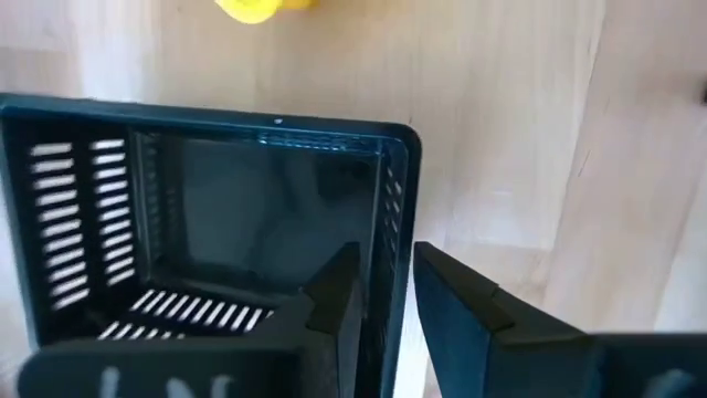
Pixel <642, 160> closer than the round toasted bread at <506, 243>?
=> not in this picture
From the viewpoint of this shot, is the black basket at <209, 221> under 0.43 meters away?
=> yes
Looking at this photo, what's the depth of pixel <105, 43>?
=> 0.173 meters
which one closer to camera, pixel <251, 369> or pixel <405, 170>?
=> pixel <251, 369>
